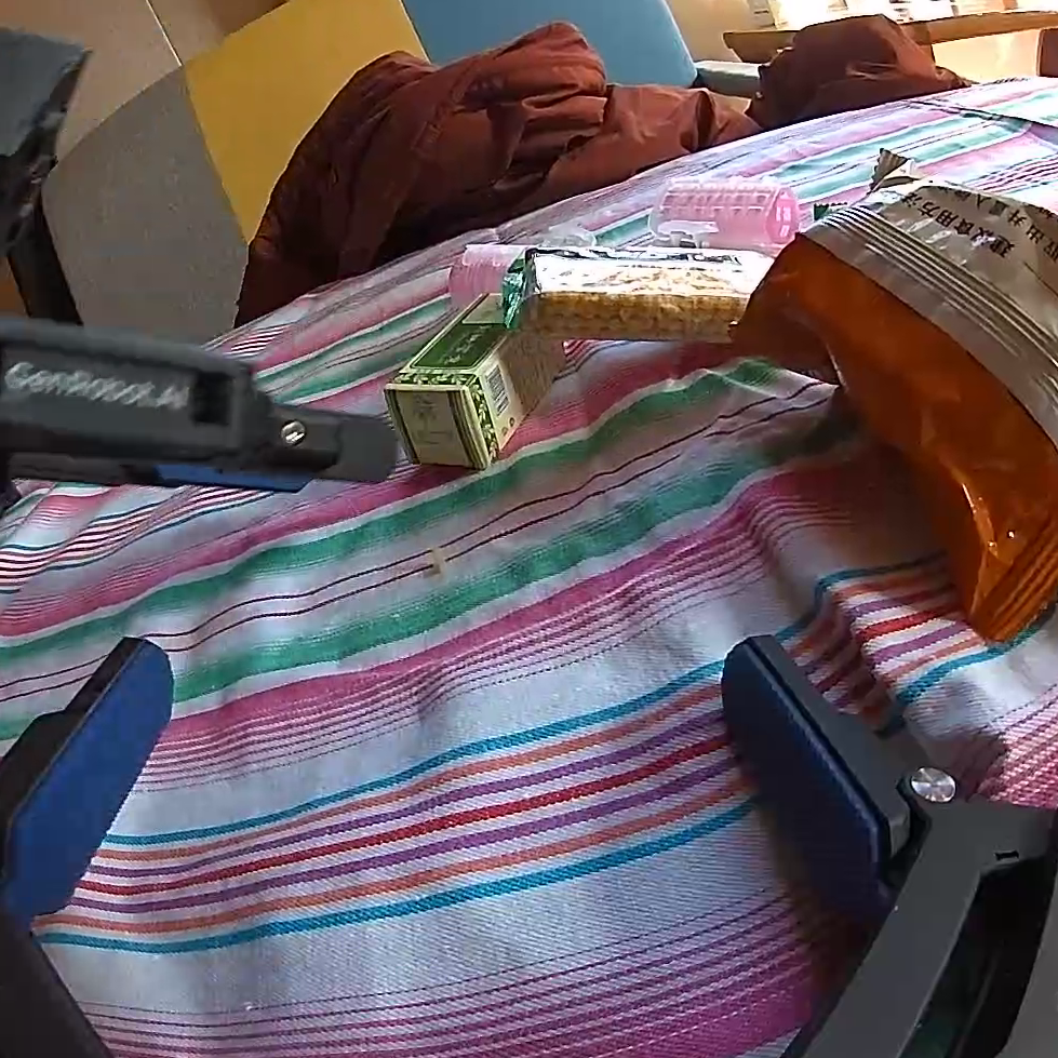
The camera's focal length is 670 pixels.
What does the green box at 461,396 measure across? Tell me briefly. About 5.3 centimeters across.
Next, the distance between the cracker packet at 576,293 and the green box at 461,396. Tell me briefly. roughly 4.8 centimeters
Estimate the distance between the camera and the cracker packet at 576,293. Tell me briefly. Estimated at 19.8 centimeters.
